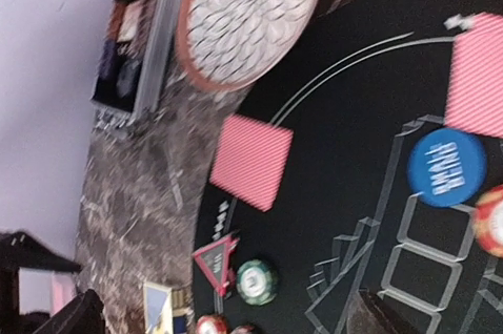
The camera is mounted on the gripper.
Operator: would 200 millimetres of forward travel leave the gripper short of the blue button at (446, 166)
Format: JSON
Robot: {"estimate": false}
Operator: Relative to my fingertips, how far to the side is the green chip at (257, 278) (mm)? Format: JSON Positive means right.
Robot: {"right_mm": 27}
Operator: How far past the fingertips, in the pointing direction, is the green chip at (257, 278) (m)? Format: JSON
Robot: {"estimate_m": 0.15}
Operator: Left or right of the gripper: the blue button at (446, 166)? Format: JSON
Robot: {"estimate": "right"}
